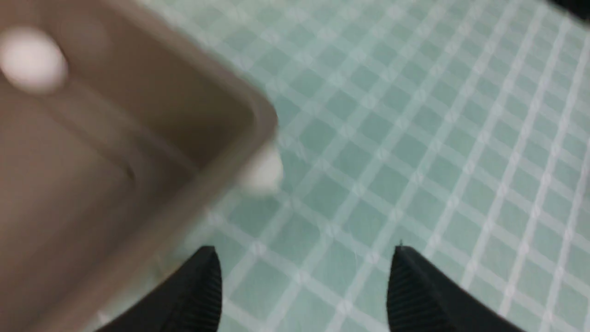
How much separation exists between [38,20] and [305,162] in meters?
0.222

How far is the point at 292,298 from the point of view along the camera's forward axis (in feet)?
0.932

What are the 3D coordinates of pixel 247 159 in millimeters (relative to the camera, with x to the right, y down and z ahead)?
(-26, -6, 225)

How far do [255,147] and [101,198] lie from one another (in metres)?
0.119

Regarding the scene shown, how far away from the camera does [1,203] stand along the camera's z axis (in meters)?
0.256

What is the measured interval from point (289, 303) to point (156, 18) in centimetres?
20.3

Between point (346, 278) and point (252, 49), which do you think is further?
point (252, 49)

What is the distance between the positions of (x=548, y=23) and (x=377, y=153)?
1.215 ft

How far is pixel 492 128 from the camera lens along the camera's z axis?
42.4cm

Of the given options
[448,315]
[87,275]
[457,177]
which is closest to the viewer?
[448,315]

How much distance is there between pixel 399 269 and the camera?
0.105 metres

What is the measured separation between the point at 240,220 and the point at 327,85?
16.0 centimetres

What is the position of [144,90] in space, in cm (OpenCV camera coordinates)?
(-10.8, -5.8, 29.7)

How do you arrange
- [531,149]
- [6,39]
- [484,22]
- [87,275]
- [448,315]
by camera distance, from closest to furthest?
[448,315] → [87,275] → [6,39] → [531,149] → [484,22]

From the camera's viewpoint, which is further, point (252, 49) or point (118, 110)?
point (252, 49)

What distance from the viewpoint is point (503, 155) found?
41.1cm

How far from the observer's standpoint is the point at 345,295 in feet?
0.974

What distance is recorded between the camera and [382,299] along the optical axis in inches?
11.98

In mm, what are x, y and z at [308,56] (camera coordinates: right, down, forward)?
(12, -109, 397)

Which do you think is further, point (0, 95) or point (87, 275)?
point (0, 95)

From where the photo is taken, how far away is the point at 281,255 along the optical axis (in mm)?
295

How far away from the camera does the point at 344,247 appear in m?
0.313

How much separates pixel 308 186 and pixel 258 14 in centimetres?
18.8
